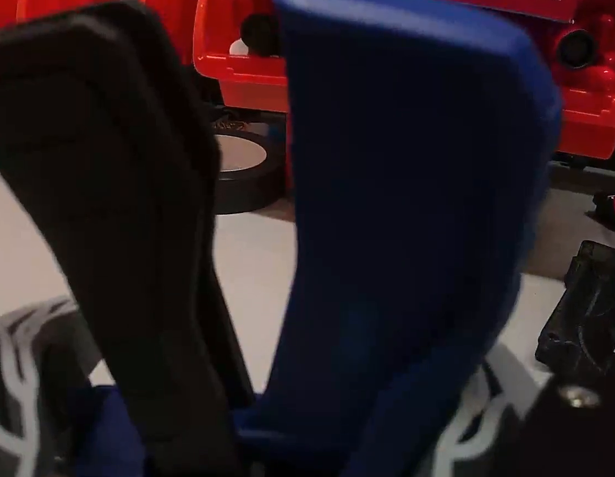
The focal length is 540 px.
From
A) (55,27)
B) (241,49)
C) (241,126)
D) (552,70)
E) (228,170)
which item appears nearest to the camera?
(55,27)

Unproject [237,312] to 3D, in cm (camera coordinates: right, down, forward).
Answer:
(-3.4, 3.8, 27.4)

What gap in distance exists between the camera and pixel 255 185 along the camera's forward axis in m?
0.364

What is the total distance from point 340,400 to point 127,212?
0.042 meters

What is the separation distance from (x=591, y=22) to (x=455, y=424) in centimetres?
24.8

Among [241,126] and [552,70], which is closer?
[552,70]

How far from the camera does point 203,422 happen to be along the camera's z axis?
8.5cm

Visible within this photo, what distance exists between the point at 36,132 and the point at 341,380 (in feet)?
0.173

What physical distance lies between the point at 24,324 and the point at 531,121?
3.31 inches

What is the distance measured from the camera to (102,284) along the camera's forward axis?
68 millimetres

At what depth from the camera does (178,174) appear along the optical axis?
60 millimetres

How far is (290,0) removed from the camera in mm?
54

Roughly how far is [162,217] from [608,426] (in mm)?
64

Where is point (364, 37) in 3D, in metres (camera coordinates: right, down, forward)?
(0.006, -0.020, 0.052)

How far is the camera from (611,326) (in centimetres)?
26.4

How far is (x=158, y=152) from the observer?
0.058m

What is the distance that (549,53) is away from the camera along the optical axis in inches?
9.62

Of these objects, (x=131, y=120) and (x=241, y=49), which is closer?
(x=131, y=120)

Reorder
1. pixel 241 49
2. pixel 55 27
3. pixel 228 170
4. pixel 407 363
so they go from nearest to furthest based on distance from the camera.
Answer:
pixel 55 27
pixel 407 363
pixel 241 49
pixel 228 170

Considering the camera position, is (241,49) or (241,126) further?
(241,126)

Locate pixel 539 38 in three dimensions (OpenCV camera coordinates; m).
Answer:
(0.110, -0.091, 0.245)

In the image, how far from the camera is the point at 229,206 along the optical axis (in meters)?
0.359

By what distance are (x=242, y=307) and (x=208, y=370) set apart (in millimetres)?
200
